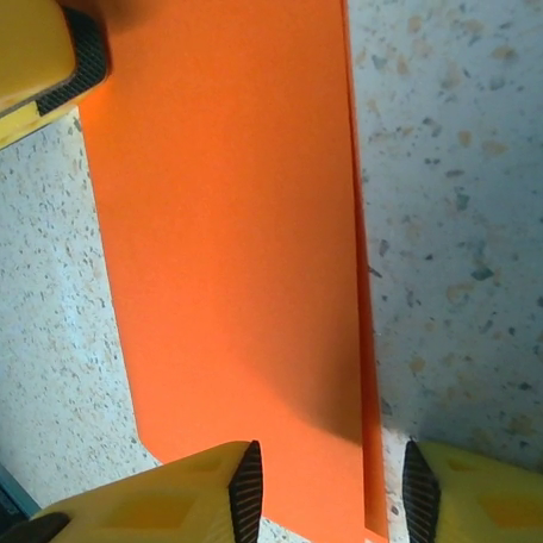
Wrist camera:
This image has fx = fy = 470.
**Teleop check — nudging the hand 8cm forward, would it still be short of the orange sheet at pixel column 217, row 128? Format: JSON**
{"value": false}

